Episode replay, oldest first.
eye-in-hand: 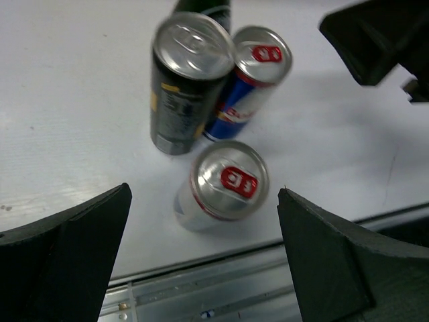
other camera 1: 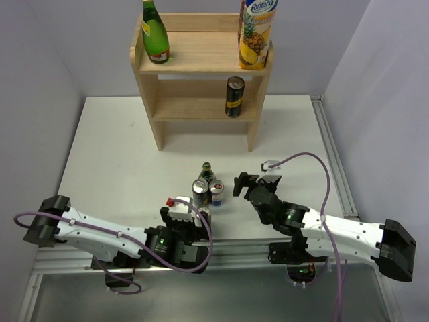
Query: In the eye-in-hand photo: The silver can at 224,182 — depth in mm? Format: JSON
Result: {"result_mm": 163}
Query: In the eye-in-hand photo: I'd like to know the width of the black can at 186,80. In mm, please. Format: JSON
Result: {"result_mm": 52}
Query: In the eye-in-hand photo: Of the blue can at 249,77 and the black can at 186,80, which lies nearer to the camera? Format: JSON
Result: {"result": "black can"}
